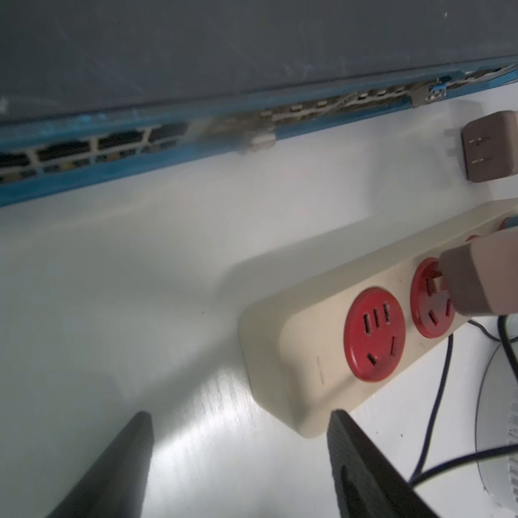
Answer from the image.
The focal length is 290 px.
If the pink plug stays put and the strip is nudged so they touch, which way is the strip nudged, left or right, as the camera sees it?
right

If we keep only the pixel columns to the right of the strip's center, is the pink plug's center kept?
yes

